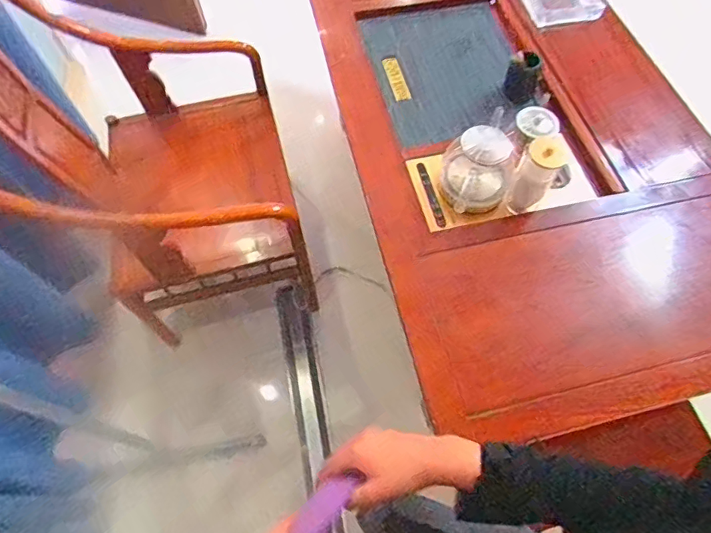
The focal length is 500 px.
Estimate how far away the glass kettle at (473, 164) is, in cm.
103.8
